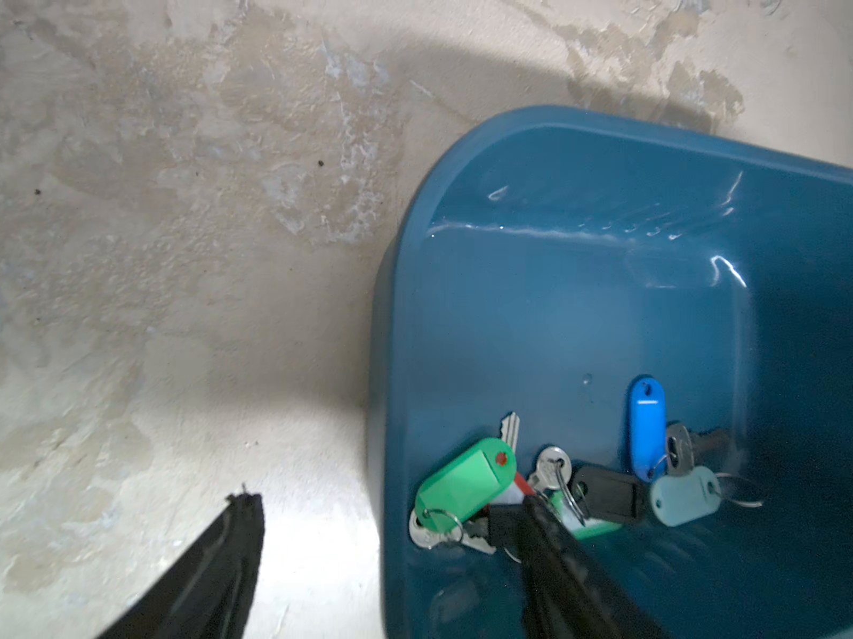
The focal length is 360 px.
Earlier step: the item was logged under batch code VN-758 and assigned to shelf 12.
Is the gripper going to be short of the small silver keys at pixel (550, 470) even after moving 6.7 cm in the direction it points?
Answer:
No
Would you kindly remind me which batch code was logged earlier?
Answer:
VN-758
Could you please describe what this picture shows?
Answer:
A dark gripper reaches towards a blue plastic container holding several keys with coloured tags, on a worn, pale surface.
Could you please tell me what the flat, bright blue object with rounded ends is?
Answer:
A plastic key tag
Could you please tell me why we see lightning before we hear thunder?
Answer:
Light travels much faster through air than sound does.
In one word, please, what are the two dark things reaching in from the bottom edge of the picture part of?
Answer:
Gripper
